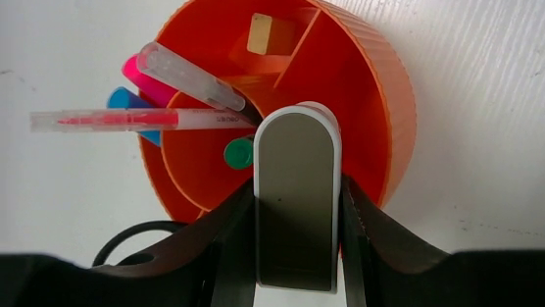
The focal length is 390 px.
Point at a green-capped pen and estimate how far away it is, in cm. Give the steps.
Position in the image: (238, 153)
Opposite edges: (238, 138), (238, 169)
Size in pixels = 169 − 138 = 31 px
Physical size ≈ 1.4 cm
Depth = focal length × physical size ÷ size in pixels = 390 × 1.4 ÷ 31 = 17.6 cm
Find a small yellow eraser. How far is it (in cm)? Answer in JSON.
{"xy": [260, 33], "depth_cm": 21.0}
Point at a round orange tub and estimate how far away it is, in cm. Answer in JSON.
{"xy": [363, 82], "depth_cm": 24.7}
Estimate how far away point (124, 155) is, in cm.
36.4
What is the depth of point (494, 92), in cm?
22.8
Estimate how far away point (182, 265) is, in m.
0.067
